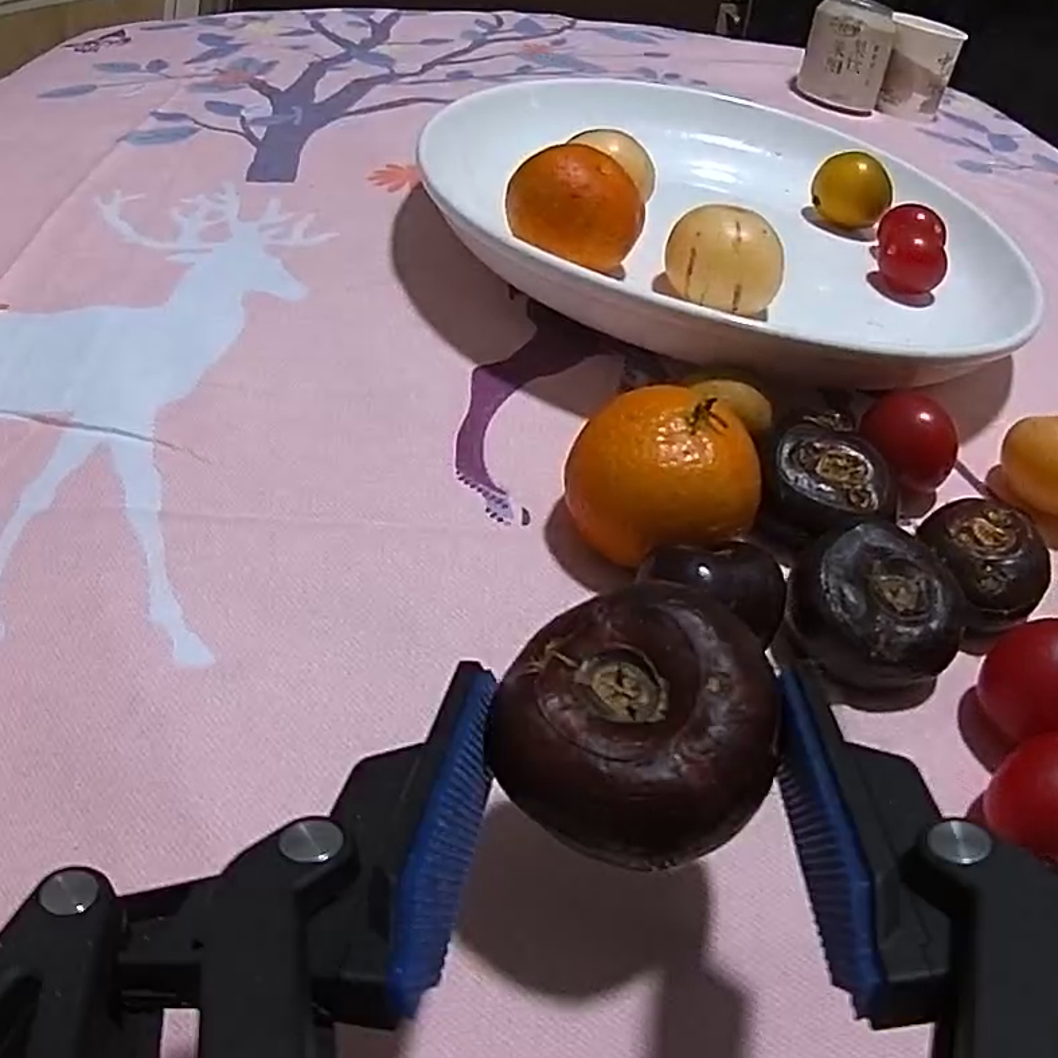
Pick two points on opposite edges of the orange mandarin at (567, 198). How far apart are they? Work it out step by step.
Actual size ≈ 4.6 cm
Edge pixels: (515, 172), (639, 234)
Size in the image = √((639 − 515)² + (234 − 172)²) = 139 px
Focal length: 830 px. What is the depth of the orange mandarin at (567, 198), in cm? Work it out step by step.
Distance = focal length × actual size ÷ size in the image = 830 × 4.6 ÷ 139 = 27.5 cm
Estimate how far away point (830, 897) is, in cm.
8.1
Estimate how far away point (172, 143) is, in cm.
34.1
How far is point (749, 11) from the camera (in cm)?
122.7
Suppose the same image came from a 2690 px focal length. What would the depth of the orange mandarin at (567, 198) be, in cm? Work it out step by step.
Distance = focal length × actual size ÷ size in the image = 2690 × 4.6 ÷ 139 = 89.0 cm
